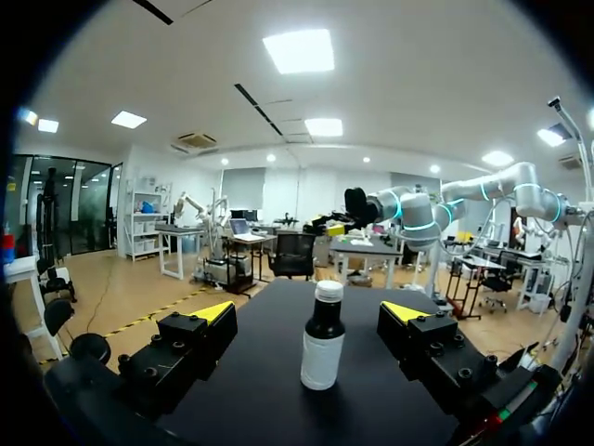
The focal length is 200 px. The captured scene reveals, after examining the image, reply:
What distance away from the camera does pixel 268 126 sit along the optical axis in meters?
2.75

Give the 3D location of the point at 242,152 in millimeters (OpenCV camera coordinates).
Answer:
(-1274, -1587, 3744)

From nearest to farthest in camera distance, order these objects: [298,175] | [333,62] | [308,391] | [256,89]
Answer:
[308,391]
[333,62]
[256,89]
[298,175]

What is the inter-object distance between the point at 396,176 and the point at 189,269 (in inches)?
188.30

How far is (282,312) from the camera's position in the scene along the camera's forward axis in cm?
58.5

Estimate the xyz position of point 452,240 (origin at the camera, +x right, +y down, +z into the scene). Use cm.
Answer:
(390.9, 29.0, 411.3)

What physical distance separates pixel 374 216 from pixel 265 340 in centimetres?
44.3

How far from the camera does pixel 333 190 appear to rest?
448.7cm

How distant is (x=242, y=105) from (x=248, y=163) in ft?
8.51

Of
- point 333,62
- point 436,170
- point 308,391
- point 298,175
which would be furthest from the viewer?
point 298,175

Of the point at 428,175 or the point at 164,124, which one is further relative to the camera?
the point at 428,175

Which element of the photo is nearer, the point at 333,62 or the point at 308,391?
the point at 308,391

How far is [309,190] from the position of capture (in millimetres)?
4629

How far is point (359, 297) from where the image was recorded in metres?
0.70

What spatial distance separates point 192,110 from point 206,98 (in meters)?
0.40

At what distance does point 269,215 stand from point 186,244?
2217mm

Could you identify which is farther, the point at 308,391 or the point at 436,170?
the point at 436,170

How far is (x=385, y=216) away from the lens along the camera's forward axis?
56.1 cm

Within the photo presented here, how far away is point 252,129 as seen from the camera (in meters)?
2.84

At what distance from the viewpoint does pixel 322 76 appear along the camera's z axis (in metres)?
1.51

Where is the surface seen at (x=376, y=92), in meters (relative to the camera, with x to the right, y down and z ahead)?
(0.784, -1.482, 1.653)

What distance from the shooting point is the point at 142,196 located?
126.43 inches

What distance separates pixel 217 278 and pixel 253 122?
2.32 metres
